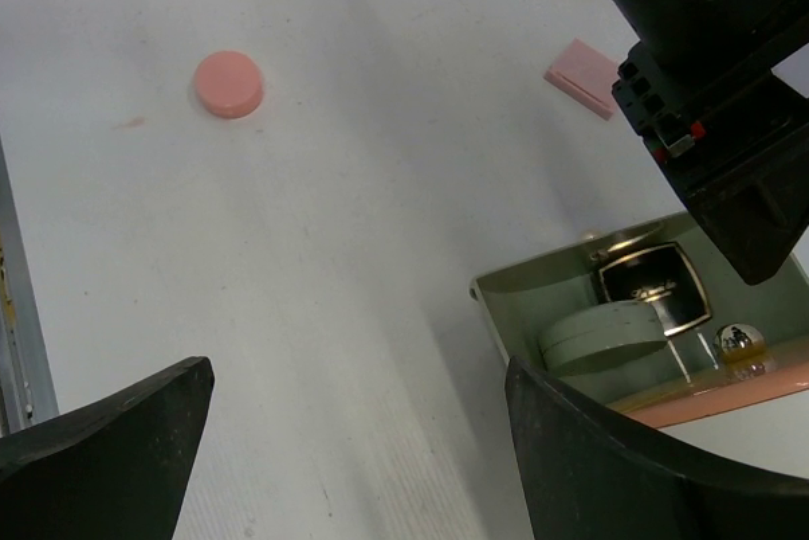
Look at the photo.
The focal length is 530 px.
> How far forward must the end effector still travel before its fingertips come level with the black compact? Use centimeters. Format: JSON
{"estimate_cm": 17.1}
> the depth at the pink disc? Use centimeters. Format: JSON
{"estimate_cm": 44.2}
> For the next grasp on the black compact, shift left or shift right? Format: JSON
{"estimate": "right"}
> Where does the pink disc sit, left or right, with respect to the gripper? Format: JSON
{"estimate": "left"}
